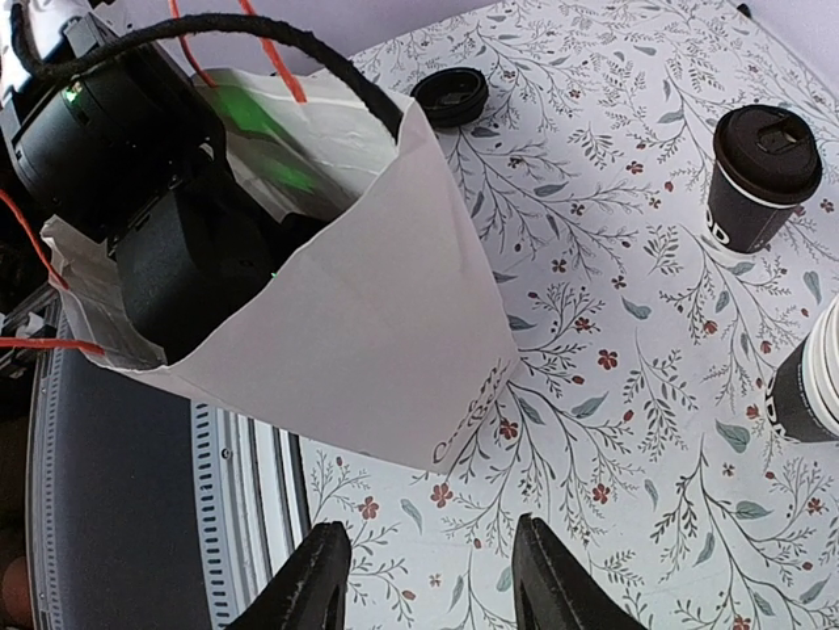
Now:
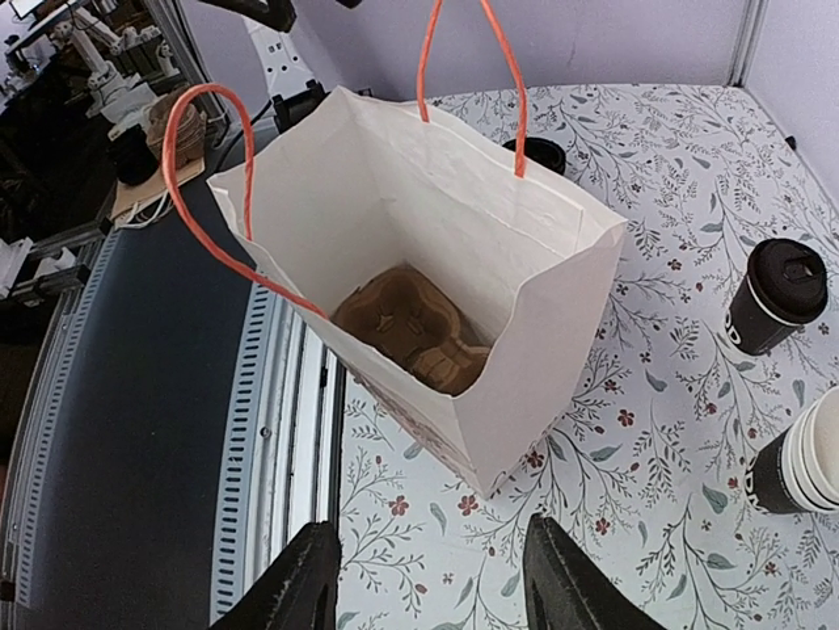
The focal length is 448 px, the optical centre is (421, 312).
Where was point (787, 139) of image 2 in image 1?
[738, 8]
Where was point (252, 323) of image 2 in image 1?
hidden
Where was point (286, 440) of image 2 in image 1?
[248, 458]
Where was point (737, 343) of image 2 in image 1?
[726, 242]
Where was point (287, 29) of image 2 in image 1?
moved
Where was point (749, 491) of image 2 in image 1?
[773, 420]
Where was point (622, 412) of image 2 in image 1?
[602, 354]
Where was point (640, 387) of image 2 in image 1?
[619, 319]
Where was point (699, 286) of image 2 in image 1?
[668, 186]
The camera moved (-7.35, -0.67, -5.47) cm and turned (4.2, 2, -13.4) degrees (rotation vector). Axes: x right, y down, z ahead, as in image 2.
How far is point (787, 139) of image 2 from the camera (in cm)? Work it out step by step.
Same point in image 1: (738, 8)
Lens distortion: too large to triangulate
Depth by eye: about 54.3 cm
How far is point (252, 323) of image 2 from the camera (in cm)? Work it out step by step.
Same point in image 1: hidden, so can't triangulate
Depth by eye: about 51.8 cm
